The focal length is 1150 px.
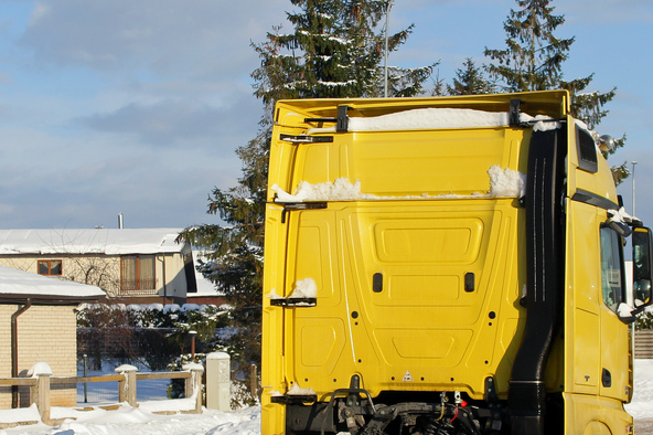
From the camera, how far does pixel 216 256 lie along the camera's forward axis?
30054 mm

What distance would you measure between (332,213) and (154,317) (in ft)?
139

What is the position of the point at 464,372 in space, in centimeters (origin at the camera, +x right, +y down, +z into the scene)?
(97, 109, 805)

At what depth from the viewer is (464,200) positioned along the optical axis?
8339 mm

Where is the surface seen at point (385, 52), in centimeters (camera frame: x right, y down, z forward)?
(110, -308, 2169)

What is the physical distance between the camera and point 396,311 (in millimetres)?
8271

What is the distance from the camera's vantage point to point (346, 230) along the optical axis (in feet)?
28.0

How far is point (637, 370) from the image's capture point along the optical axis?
47120 millimetres

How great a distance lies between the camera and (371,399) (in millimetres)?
8129

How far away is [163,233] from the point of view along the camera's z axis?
232 ft

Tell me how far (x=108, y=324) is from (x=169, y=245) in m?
22.3

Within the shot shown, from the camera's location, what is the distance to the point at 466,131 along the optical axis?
8529mm

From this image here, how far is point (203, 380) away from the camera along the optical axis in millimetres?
24861

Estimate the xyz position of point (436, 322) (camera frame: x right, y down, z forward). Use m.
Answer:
(0.78, 0.75, 8.17)

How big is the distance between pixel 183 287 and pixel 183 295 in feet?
2.24

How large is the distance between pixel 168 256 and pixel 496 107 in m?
61.6

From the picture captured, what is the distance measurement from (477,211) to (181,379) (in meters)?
19.7

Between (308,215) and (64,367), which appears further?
(64,367)

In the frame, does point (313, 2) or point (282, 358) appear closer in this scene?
point (282, 358)

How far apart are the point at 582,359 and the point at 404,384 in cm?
129

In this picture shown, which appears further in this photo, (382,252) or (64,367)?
(64,367)
